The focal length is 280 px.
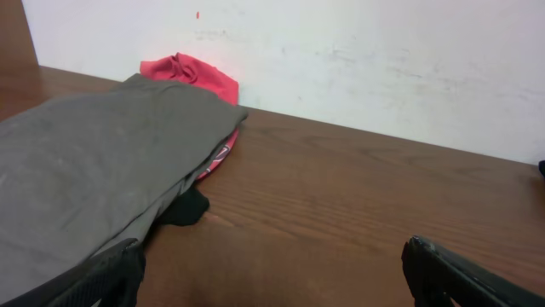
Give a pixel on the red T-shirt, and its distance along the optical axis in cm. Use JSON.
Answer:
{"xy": [192, 76], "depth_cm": 54.3}

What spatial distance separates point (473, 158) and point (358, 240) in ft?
1.431

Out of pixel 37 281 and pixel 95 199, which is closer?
pixel 37 281

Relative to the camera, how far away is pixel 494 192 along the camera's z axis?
493 mm

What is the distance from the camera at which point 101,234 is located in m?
0.240

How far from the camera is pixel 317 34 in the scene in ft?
1.754

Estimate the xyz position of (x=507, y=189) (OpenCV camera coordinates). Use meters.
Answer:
(0.434, 0.067, 0.511)

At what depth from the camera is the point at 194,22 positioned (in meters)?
0.545

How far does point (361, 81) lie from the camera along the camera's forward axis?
1.877ft

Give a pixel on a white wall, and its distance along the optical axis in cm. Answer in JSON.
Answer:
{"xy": [365, 59], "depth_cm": 54.9}

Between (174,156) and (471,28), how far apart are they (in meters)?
0.565

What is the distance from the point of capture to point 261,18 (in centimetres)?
53.0

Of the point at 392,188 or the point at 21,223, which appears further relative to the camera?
the point at 392,188

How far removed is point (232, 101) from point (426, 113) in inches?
16.27

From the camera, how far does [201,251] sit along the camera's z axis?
284 millimetres

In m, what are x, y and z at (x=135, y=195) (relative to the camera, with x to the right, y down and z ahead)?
(-0.142, 0.043, 0.282)

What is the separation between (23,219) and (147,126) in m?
0.194

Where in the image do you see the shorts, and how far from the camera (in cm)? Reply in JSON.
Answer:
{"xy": [77, 162], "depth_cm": 31.4}

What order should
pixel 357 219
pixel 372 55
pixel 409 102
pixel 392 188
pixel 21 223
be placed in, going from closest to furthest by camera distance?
1. pixel 21 223
2. pixel 357 219
3. pixel 392 188
4. pixel 372 55
5. pixel 409 102

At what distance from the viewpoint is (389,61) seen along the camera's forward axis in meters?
0.548
